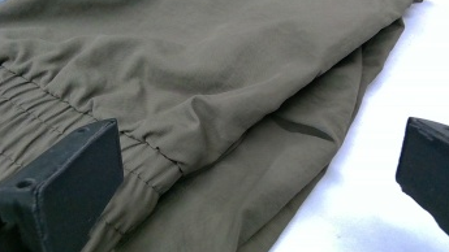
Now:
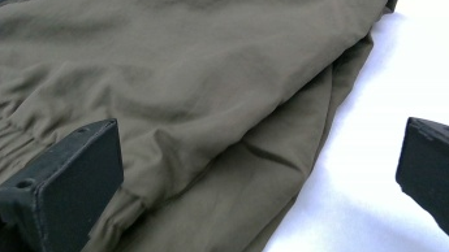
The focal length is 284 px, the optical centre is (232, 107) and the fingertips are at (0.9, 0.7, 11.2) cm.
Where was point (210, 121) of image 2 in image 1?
[247, 91]
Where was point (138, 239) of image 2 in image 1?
[175, 205]
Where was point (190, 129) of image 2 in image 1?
[227, 98]
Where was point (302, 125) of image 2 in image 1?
[335, 99]
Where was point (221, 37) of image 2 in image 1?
[255, 15]
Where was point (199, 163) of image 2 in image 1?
[235, 132]
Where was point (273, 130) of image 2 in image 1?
[306, 104]
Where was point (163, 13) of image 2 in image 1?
out of view
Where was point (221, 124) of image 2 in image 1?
[259, 93]
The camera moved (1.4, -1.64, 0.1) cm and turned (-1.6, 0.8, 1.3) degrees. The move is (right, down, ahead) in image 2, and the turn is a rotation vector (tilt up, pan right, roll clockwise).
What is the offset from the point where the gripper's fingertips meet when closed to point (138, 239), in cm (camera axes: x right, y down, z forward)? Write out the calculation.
In image 1: (175, 205)
Lens distortion: small
Without the rotation = (175, 205) rotated by (1.6, -0.8, -1.3) degrees = (174, 198)
Shift in y = 198 - 239 = -41 px
Pixels from centre = 198 - 107 = 91 px
Depth = (focal length * move down - pixels from centre * move ahead) / shift = (284 * (-1.64) - 91 * 0.1) / (-41) = (-465.76 - 9.1) / (-41) = -474.86 / (-41) = 11.6 cm
Right of the camera = (x - centre x) * depth / focal length = (138 - 232) * 11.6 / 284 = -3.8 cm
Down from the camera = (y - centre y) * depth / focal length = (239 - 107) * 11.6 / 284 = 5.4 cm
Offset = (right, down, depth) - fingertips = (-3.8, 5.4, 11.6) - (0.9, 0.7, 11.2) = (-4.7, 4.7, 0.4) cm
Would the fingertips close on that exact spot? no
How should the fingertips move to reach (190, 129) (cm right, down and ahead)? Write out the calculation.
In image 1: (227, 98)
Lens distortion: small
Without the rotation = (227, 98) rotated by (1.6, -0.8, -1.3) degrees = (223, 90)
Shift in y = 90 - 129 = -39 px
Pixels from centre = 90 - 107 = -17 px
Depth = (focal length * move down - pixels from centre * move ahead) / shift = (284 * (-1.64) - (-17) * 0.1) / (-39) = (-465.76 - (-1.7)) / (-39) = -464.06 / (-39) = 11.9 cm
Right of the camera = (x - centre x) * depth / focal length = (190 - 232) * 11.9 / 284 = -1.8 cm
Down from the camera = (y - centre y) * depth / focal length = (129 - 107) * 11.9 / 284 = 0.9 cm
Offset = (right, down, depth) - fingertips = (-1.8, 0.9, 11.9) - (0.9, 0.7, 11.2) = (-2.7, 0.2, 0.7) cm
Would the fingertips close on that exact spot? maybe
